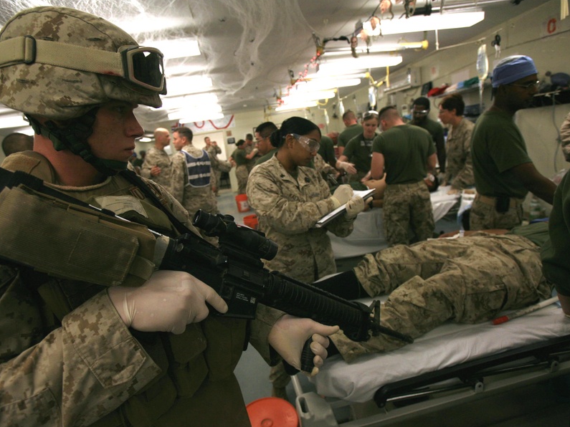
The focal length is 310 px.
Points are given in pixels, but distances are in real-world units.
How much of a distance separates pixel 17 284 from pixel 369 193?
2462 mm

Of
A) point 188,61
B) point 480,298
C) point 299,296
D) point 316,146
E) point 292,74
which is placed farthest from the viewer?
point 292,74

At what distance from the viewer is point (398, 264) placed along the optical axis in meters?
2.27

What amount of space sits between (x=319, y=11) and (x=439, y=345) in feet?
14.2

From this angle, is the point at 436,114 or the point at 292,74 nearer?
the point at 292,74

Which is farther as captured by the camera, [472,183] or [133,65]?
[472,183]

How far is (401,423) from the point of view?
5.78 feet

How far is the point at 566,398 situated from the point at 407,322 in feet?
3.58

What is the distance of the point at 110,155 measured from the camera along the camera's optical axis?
89 cm

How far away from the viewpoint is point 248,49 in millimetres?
4222

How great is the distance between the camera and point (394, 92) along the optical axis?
10143 mm

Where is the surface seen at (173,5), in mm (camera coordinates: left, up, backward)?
(1038, 1937, -2877)

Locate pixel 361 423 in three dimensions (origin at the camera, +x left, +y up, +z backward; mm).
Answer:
(-362, -998, -1486)

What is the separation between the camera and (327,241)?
2581 millimetres

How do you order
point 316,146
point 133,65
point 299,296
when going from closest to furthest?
point 133,65
point 299,296
point 316,146

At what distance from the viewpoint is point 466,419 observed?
1802 mm

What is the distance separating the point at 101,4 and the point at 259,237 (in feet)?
8.54

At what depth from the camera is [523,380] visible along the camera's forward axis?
166 centimetres

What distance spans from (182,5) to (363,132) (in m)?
3.69

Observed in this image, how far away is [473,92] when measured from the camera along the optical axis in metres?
7.04

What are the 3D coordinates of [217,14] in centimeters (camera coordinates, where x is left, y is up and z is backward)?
(75, 220, -344)

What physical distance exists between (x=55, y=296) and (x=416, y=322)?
169 cm
